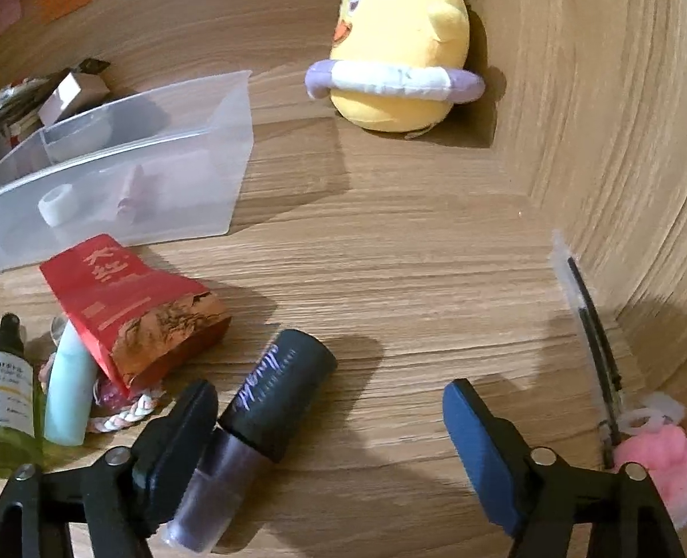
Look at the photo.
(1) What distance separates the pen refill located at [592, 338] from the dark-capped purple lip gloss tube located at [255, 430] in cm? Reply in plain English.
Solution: Straight-line distance, the pen refill located at [592, 338] to the dark-capped purple lip gloss tube located at [255, 430]: 16 cm.
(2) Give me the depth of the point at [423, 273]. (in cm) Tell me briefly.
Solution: The depth at the point at [423, 273] is 19 cm.
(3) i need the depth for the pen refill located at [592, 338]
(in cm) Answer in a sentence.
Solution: The z-distance from the camera to the pen refill located at [592, 338] is 15 cm.
